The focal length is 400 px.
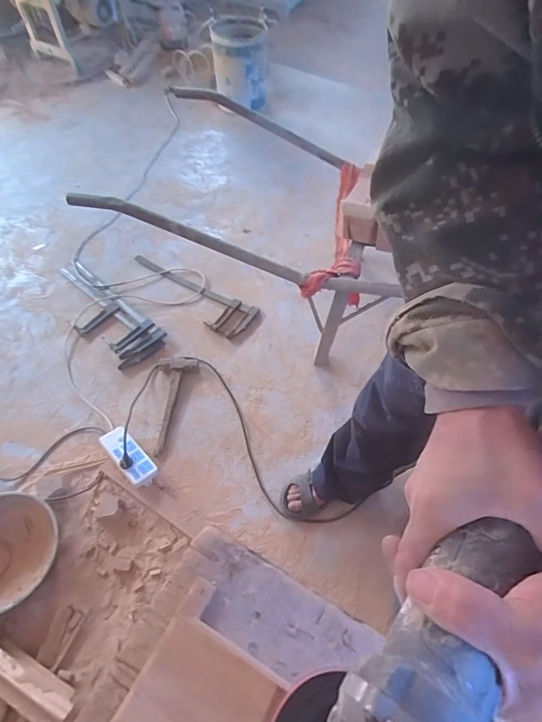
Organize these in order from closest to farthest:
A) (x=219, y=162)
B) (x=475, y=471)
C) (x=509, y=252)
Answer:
(x=475, y=471), (x=509, y=252), (x=219, y=162)

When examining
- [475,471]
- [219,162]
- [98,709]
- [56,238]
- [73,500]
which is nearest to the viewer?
[475,471]

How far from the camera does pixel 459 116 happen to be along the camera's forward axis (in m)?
0.258

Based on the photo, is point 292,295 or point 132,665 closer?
point 132,665

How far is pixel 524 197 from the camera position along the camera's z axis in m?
0.266

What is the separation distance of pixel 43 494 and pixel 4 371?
48.3 cm

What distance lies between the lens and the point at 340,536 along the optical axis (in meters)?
1.069

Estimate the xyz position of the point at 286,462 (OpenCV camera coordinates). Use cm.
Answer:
(4.6, 30.4, 118.3)

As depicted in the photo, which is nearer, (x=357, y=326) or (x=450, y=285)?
(x=450, y=285)

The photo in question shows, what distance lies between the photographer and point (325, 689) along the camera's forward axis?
0.845 feet

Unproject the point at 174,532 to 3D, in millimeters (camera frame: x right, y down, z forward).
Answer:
(-258, 460, 1059)

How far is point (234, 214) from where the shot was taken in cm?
179.4

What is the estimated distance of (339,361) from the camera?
4.604ft

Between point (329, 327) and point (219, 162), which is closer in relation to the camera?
point (329, 327)

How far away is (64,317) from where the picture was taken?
141.6cm

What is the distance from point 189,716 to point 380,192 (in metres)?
0.392

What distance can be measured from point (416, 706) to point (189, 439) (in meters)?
1.062

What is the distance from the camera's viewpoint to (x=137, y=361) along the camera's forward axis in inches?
51.77

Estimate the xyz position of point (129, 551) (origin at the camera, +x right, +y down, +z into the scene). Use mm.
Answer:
(-370, 498, 1032)

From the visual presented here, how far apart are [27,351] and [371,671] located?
1441 mm

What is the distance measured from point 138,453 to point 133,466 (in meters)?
0.040

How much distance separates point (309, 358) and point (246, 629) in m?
1.053

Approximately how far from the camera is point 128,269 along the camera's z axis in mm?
1568
